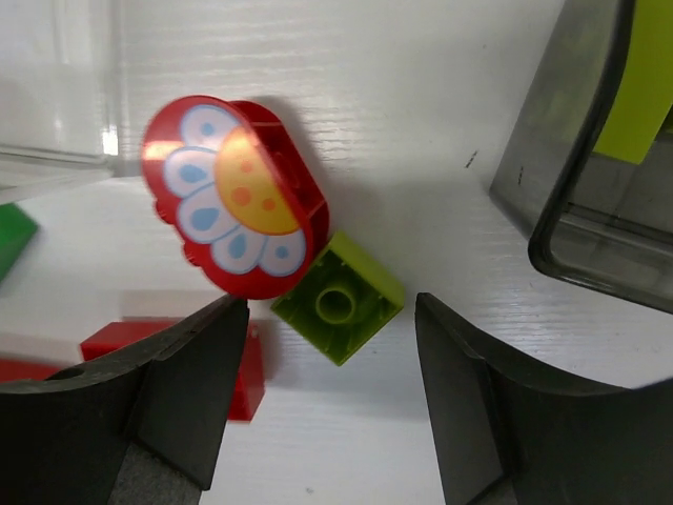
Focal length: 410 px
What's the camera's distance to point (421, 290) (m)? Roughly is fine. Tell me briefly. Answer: Point (421, 290) sits 0.15 metres from the camera.
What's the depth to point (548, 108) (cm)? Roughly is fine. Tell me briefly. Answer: Point (548, 108) appears at a camera distance of 10 centimetres.
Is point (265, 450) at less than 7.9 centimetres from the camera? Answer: No.
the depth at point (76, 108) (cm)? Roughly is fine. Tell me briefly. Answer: Point (76, 108) lies at roughly 15 centimetres from the camera.
